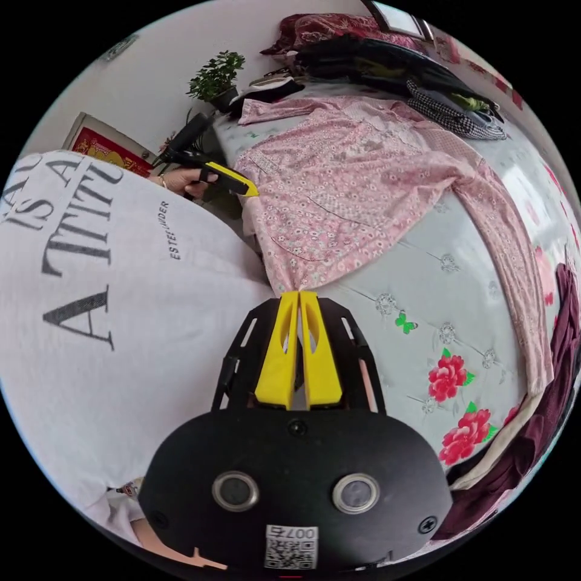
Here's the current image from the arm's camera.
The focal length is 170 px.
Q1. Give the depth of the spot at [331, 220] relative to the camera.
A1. 10.3 in

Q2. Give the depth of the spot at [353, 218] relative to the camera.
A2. 9.8 in

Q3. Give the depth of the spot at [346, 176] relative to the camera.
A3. 10.4 in

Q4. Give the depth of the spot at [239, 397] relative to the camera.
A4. 2.3 in

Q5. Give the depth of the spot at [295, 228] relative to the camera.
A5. 10.9 in

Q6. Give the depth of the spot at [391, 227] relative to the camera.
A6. 9.0 in

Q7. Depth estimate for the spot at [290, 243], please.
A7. 10.7 in

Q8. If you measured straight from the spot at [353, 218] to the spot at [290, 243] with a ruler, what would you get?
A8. 4.4 in

